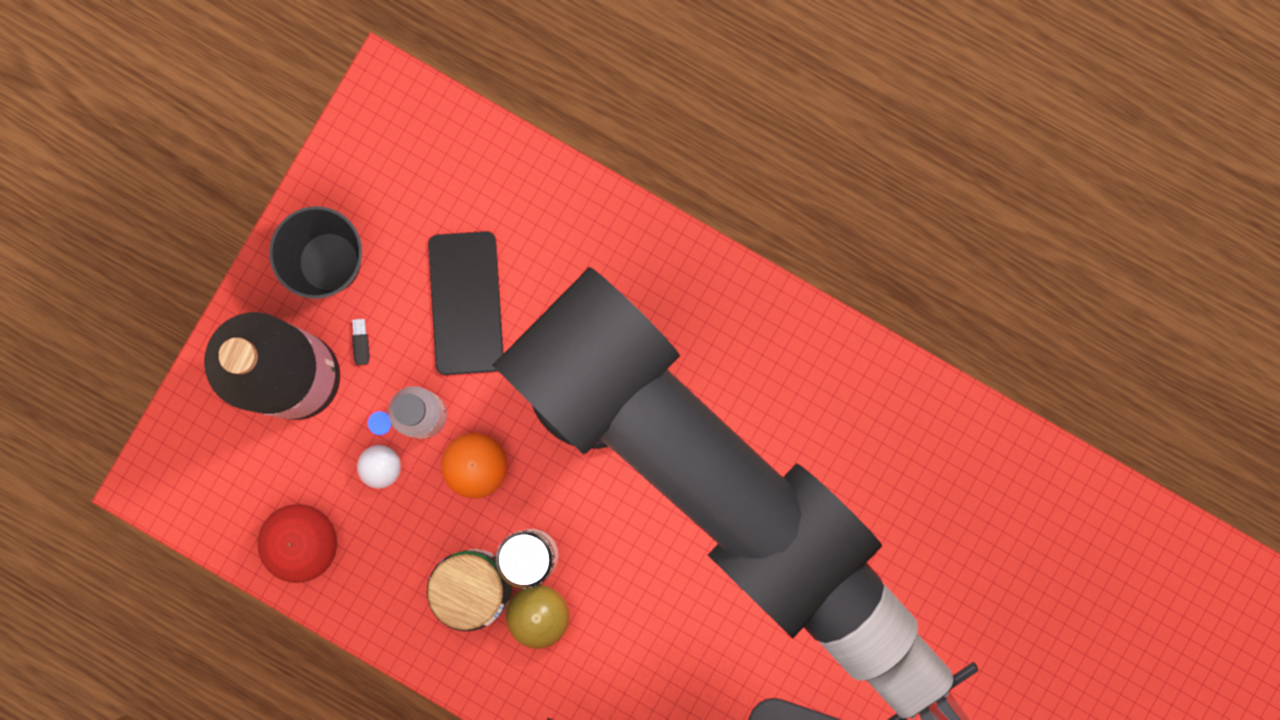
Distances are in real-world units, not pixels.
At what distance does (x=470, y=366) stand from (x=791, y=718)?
46.9 centimetres

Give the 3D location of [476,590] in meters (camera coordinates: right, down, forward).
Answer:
(-0.153, 0.216, 1.985)

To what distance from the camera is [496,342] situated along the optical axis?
210.3 cm

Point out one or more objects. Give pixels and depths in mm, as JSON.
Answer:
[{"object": "jar", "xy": [467, 590], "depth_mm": 1985}, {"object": "phone", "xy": [465, 302], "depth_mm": 2105}]

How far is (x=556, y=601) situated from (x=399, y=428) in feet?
0.746

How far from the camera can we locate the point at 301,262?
211.2 centimetres

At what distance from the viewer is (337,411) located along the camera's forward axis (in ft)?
6.912

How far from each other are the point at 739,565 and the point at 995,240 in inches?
59.36

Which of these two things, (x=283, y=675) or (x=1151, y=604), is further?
(x=283, y=675)

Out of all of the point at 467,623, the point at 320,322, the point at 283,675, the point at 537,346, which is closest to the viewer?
the point at 537,346

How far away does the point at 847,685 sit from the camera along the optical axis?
82.21 inches

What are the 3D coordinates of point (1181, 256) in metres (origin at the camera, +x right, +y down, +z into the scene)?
(0.781, -0.149, 3.053)

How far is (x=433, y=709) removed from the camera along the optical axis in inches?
118.67

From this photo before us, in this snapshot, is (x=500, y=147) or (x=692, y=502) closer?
(x=692, y=502)

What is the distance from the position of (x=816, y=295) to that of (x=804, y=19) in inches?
41.64

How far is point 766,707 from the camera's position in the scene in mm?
2077

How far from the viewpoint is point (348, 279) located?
2111mm

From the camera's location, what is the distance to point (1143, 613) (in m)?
2.092
